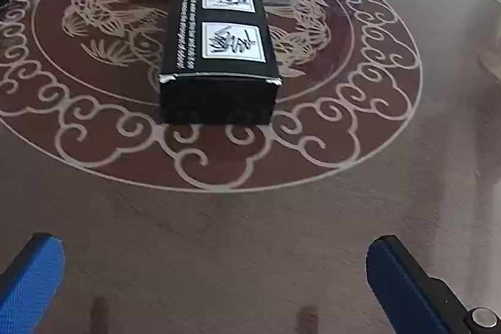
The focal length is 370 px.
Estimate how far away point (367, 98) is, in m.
0.22
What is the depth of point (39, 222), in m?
0.15
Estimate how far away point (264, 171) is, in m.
0.18
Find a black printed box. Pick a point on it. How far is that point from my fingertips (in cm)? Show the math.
Where the fingertips would meet: at (214, 233), depth ≈ 12.9 cm
Black printed box: at (221, 73), depth ≈ 17.0 cm
Ahead = object depth - fingertip depth = 17.0 - 12.9 = 4.1 cm
Right of the fingertips ≈ 0.3 cm
Down from the fingertips ≈ -6.4 cm
Straight-line distance = √(ahead² + right² + down²) = √(4.1² + 0.3² + (-6.4)²) = 7.6 cm
